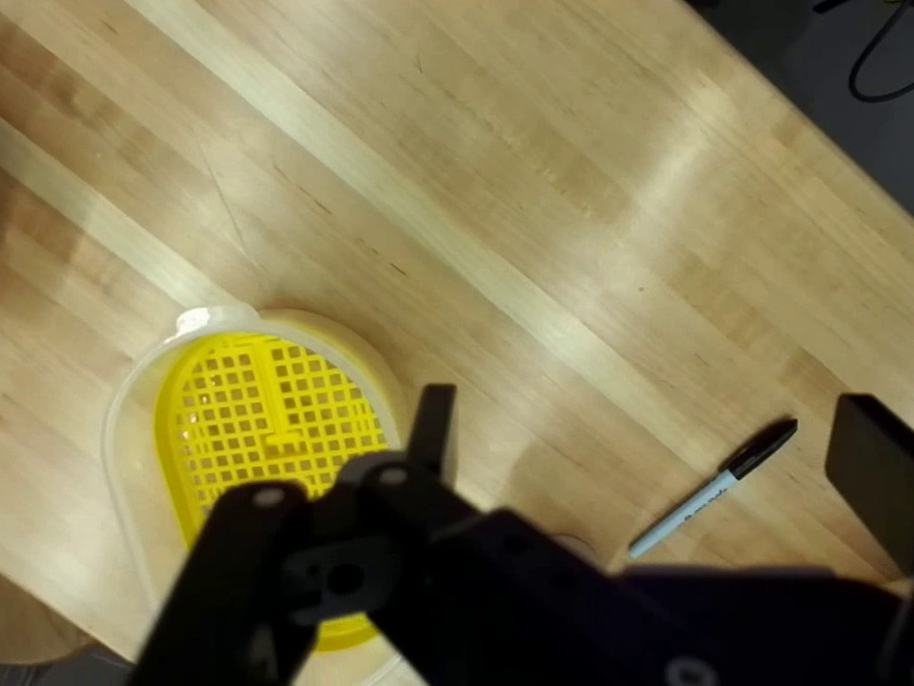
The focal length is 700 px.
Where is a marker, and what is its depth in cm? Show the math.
Pixel: (775, 434)
Edges: (629, 552), (795, 419)
Apparent size = sqrt((795 - 629)^2 + (552 - 419)^2) = 213 px
True size ≈ 14.1 cm
Depth = focal length * true size / apparent size = 700 * 14.1 / 213 = 46.3 cm
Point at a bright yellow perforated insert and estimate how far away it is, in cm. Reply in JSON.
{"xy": [264, 413], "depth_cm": 45.1}
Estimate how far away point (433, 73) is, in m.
0.41
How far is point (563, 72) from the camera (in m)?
0.41
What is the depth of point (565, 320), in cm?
44.1
